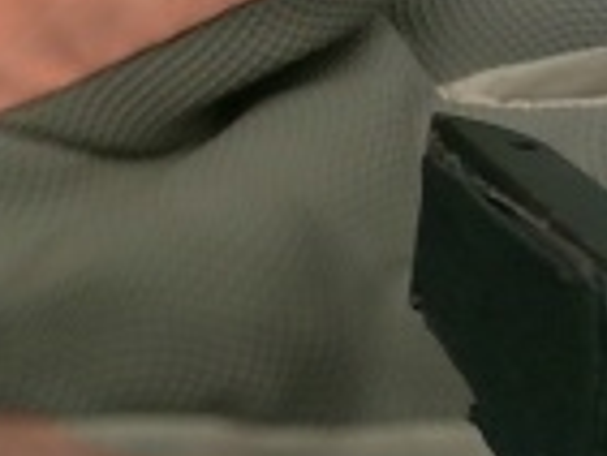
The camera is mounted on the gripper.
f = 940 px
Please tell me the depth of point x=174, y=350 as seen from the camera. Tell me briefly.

From the lens, point x=174, y=350 is about 0.112 m away.

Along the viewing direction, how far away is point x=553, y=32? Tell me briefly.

Seen from the camera, point x=553, y=32 lies at a depth of 0.170 m.

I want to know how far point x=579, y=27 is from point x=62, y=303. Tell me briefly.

The distance separating point x=579, y=27 and point x=62, y=303 is roughly 0.104 m.

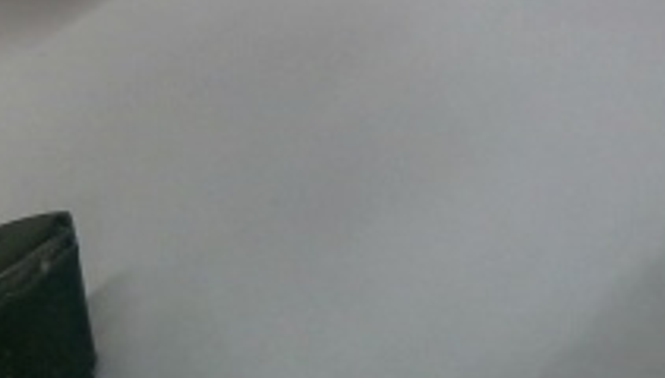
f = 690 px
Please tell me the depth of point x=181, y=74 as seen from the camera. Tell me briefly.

From the lens, point x=181, y=74 is about 0.121 m away.

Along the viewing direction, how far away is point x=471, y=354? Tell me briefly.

Seen from the camera, point x=471, y=354 lies at a depth of 0.096 m.

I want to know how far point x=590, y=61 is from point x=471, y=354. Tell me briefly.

The distance separating point x=590, y=61 and point x=471, y=354 is roughly 0.059 m.

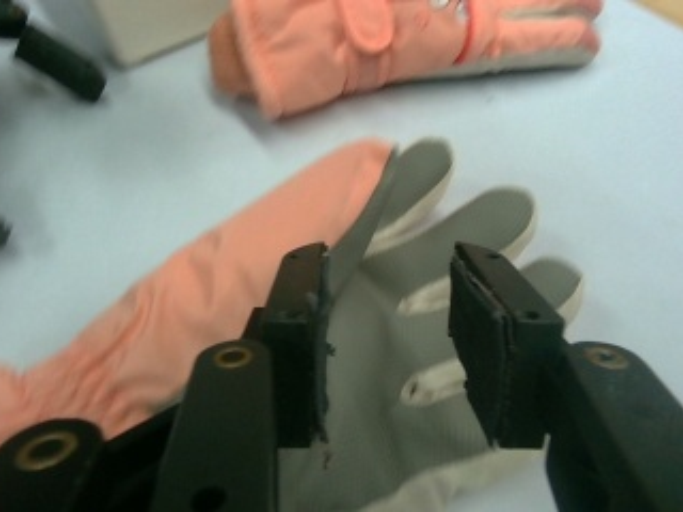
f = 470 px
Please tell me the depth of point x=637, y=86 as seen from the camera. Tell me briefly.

From the lens, point x=637, y=86 is about 0.239 m away.

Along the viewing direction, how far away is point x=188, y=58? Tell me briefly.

Seen from the camera, point x=188, y=58 lies at a depth of 0.264 m.

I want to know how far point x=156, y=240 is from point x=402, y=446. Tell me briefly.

The distance separating point x=156, y=240 and point x=402, y=446 is roughly 0.133 m.

